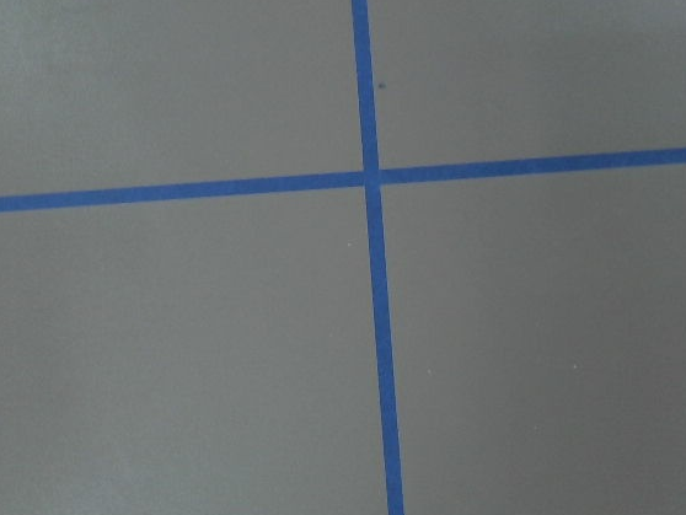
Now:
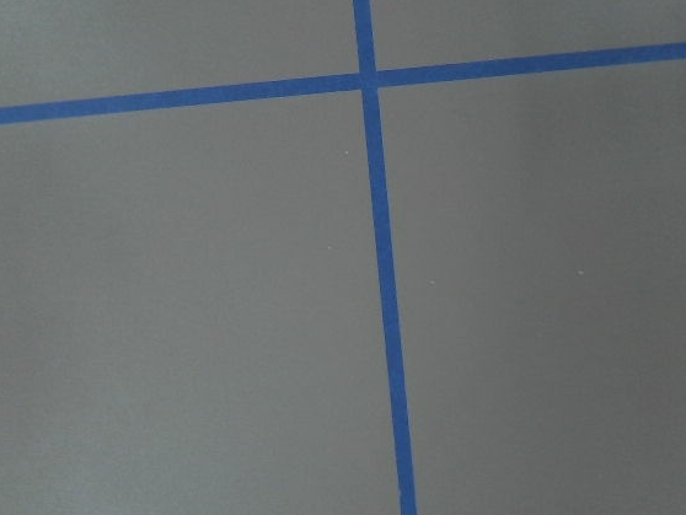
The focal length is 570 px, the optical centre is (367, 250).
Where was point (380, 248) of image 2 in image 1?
[379, 338]
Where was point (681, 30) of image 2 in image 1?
[672, 136]
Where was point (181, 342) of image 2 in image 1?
[184, 422]
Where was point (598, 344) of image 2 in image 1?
[591, 439]
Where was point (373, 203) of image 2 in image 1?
[373, 293]
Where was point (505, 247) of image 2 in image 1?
[501, 340]
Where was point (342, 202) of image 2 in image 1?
[344, 292]
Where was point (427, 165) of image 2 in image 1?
[426, 258]
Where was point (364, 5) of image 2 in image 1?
[370, 108]
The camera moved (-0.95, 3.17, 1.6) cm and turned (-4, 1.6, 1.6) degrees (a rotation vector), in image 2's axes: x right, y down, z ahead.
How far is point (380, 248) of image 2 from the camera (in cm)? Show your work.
In image 1: (379, 338)
Lens distortion: small
Corrected for the turn = (379, 338) rotated by (4, -1.6, -1.6) degrees = (365, 297)
Shift in y = 297 − 248 = 49 px
Pixels from centre = 297 − 250 = 47 px
Depth = (focal length × move down − pixels from centre × move ahead) ÷ shift = (570 × 3.17 − 47 × 1.6) ÷ 49 = (1806.9 − 75.2) ÷ 49 = 1731.7 ÷ 49 = 35.3 cm
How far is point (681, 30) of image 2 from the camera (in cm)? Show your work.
In image 1: (672, 136)
Lens distortion: small
Corrected for the turn = (672, 136) rotated by (4, -1.6, -1.6) degrees = (653, 88)
Shift in y = 88 − 30 = 58 px
Pixels from centre = 88 − 250 = -162 px
Depth = (focal length × move down − pixels from centre × move ahead) ÷ shift = (570 × 3.17 − (-162) × 1.6) ÷ 58 = (1806.9 − (-259.2)) ÷ 58 = 2066.1 ÷ 58 = 35.6 cm
